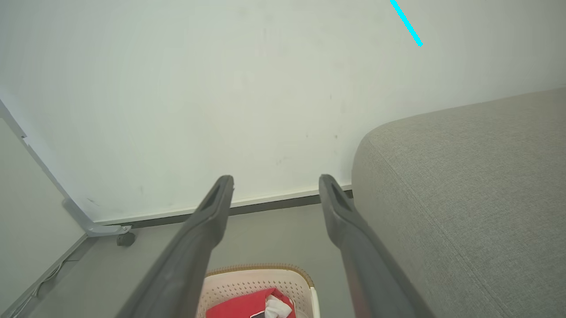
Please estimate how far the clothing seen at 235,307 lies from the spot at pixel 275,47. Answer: 64.8 centimeters
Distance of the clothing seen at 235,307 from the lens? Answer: 48.5 centimeters
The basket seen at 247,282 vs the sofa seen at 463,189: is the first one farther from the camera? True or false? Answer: true
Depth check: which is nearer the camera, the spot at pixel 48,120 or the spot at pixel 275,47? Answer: the spot at pixel 275,47
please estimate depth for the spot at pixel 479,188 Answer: 26.7 centimeters
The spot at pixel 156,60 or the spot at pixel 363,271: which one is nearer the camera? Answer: the spot at pixel 363,271
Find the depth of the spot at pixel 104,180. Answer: 81.1 centimeters
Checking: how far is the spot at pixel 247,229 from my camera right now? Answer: 78.7 centimeters
